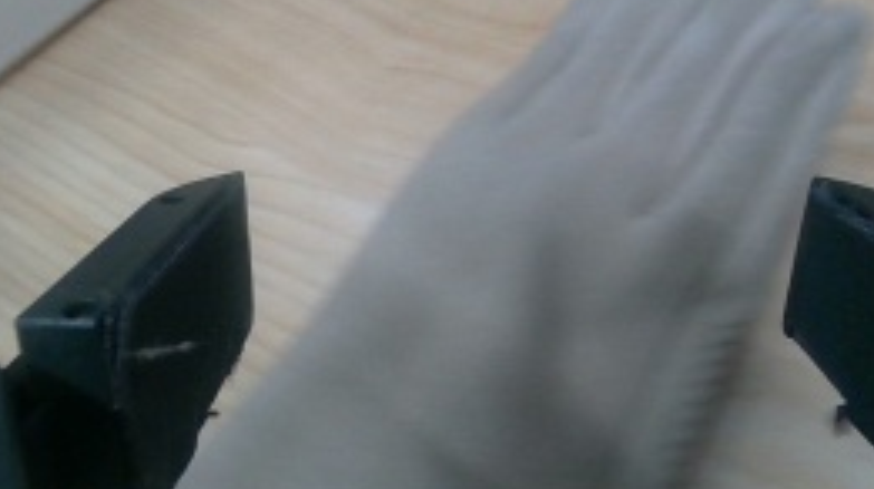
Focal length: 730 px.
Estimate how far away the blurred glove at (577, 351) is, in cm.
17.7
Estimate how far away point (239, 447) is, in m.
0.16
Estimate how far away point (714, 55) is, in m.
0.20
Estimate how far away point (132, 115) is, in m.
0.24
